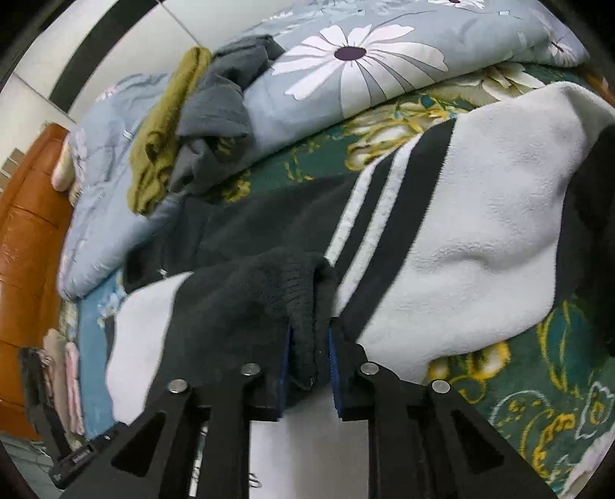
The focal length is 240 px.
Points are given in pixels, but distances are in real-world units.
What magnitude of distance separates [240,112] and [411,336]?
0.801 feet

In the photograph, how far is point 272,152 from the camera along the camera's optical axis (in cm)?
23.8

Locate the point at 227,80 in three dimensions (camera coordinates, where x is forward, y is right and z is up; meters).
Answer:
(0.204, -0.093, 0.215)

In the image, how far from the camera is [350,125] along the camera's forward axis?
8.31 inches

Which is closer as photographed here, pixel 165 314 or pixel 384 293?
pixel 384 293

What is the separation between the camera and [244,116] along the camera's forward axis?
20.2 centimetres

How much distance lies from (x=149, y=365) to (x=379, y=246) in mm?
227

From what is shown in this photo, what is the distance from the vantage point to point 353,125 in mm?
209

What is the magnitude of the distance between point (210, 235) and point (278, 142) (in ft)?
0.395

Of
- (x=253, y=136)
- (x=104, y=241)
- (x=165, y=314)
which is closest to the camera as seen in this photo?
(x=165, y=314)

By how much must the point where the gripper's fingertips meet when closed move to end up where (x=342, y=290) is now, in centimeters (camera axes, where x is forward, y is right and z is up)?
(0.7, 2.0, 2.0)

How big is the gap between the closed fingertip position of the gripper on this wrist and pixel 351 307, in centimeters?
2.6

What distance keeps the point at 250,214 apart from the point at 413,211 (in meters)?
0.133

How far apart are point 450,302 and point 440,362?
0.138ft

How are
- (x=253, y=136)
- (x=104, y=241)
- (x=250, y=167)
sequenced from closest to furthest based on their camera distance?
(x=253, y=136) < (x=250, y=167) < (x=104, y=241)

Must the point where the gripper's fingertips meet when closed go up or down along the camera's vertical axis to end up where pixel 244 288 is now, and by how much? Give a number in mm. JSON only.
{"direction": "up", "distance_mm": 23}

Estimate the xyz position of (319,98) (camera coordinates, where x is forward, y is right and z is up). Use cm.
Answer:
(19.6, 1.3, 16.7)

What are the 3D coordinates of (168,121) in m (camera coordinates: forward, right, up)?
(0.203, -0.161, 0.164)

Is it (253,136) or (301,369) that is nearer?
(301,369)

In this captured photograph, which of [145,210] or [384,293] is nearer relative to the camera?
[384,293]

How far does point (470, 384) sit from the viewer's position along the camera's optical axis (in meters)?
0.103

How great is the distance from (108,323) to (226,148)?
0.288 metres

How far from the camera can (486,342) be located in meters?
0.095

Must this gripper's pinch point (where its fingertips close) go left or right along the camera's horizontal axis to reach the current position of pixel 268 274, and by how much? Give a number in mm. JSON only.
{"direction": "left", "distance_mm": 22}

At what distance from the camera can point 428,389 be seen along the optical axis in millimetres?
64

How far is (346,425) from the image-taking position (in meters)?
0.102

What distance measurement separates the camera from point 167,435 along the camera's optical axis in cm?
4.3
